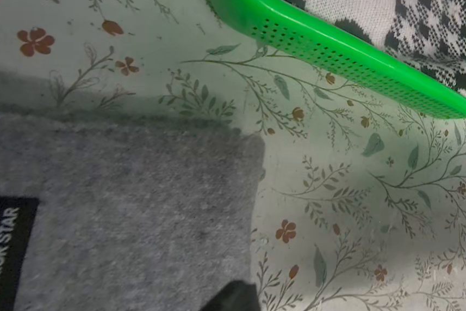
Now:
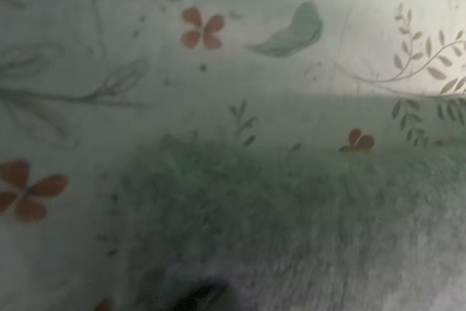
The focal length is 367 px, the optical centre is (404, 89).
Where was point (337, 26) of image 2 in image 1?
[273, 170]
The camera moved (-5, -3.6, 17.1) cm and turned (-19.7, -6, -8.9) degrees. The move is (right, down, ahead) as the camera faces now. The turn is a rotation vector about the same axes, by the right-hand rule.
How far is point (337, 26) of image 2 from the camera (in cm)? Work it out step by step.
Match in image 1: (273, 170)
Lens distortion: small, but non-square pixels can throw off triangulation
Depth by eye ≈ 13.7 cm
